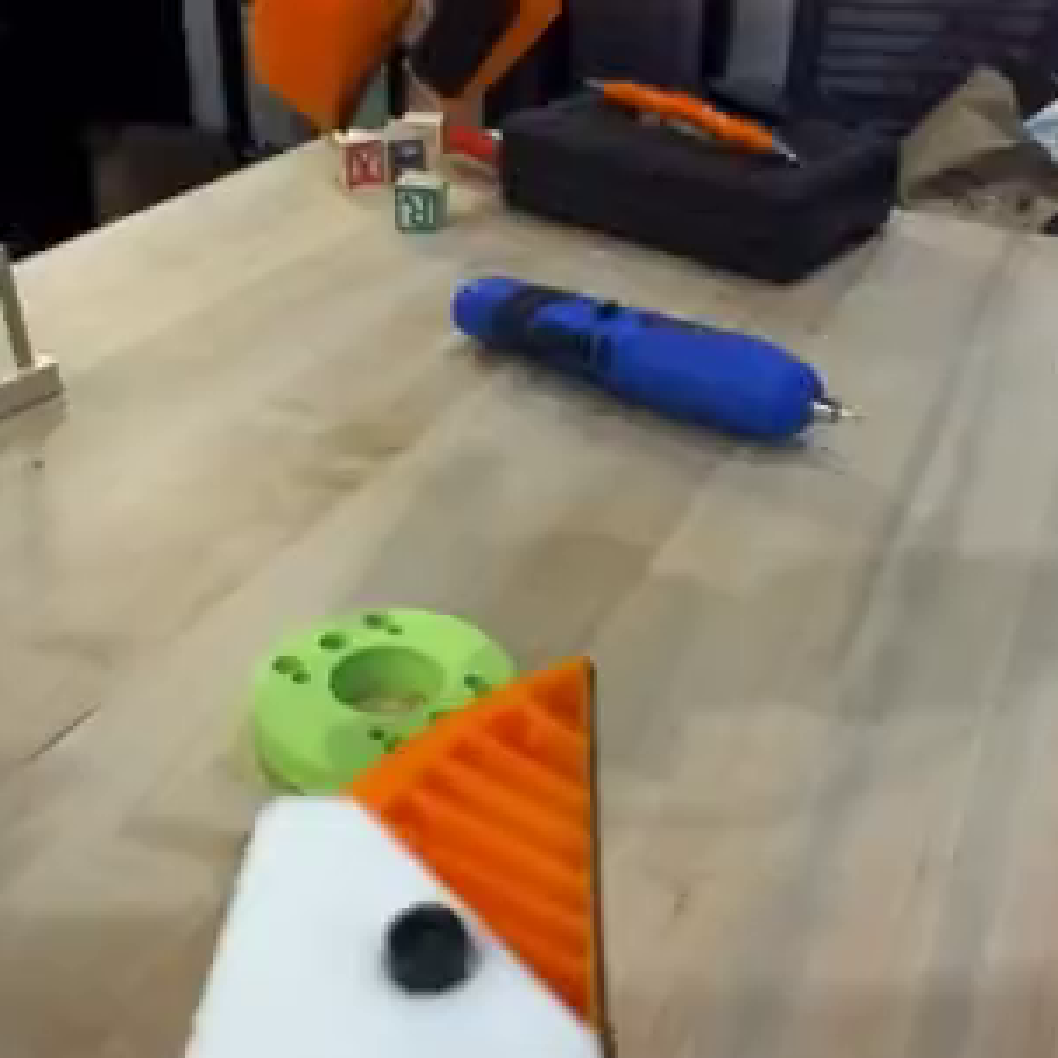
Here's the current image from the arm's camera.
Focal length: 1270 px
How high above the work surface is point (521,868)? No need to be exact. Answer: Approx. 19 cm
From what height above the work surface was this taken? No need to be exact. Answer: Approx. 28 cm
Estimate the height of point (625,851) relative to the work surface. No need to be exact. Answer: Approx. 0 cm
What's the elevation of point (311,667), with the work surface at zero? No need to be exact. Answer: Approx. 2 cm
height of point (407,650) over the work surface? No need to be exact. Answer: Approx. 2 cm
